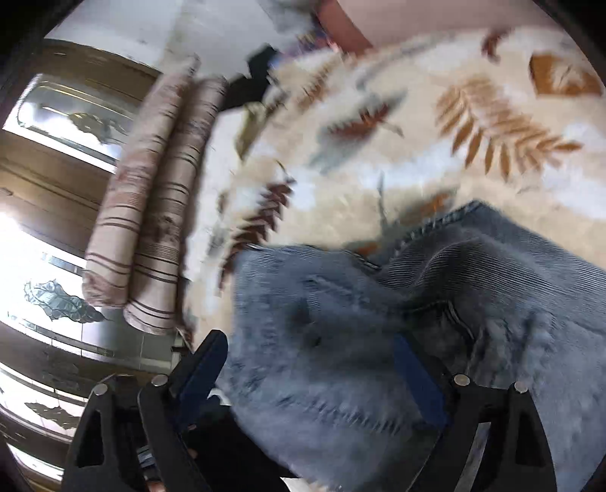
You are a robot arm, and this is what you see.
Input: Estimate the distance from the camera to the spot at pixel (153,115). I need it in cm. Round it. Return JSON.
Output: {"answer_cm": 36}
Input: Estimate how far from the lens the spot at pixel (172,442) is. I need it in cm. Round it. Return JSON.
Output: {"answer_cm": 4}
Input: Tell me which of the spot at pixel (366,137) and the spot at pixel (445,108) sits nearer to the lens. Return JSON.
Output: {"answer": "spot at pixel (445,108)"}
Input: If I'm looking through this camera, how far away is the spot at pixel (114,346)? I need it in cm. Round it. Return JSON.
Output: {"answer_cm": 85}
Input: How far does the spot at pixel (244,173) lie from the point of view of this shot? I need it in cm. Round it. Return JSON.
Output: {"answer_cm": 32}
